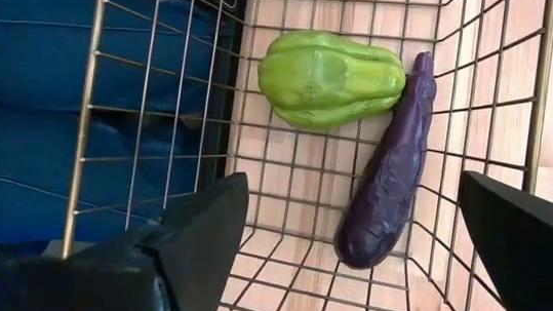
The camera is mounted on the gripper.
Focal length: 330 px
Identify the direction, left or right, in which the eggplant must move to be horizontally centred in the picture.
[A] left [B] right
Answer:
A
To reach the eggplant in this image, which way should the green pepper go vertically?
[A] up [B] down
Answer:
B
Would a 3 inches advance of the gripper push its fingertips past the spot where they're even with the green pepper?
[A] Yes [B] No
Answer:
B
